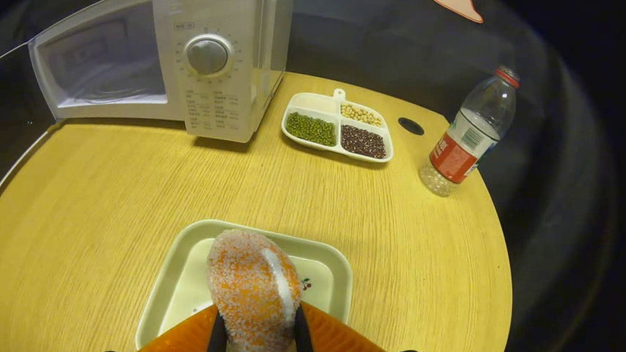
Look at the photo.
Need to know if the point at (x=288, y=66) is further from the camera than the point at (x=387, y=339). (Y/N)

Y

Need to know if the point at (x=283, y=103) is further from the camera than the point at (x=433, y=215). (Y/N)

Y

How far are the point at (x=288, y=66) and the point at (x=361, y=198) from each other? Tell me briefly.

40 cm or so.

Depth check: which is nearer the camera, the point at (x=361, y=198) or the point at (x=239, y=198)? Tell me briefly.

the point at (x=239, y=198)

The point at (x=96, y=217) — depth? Tell me briefly.

Roughly 16 cm from the viewpoint.

Estimate the real-world distance between the point at (x=96, y=217) and the point at (x=283, y=103). Answer in a sentence.

It's about 34 cm.

What's the length of the vector from the point at (x=239, y=198) to the point at (x=433, y=215)? Tell me briefly.

24 cm or so.

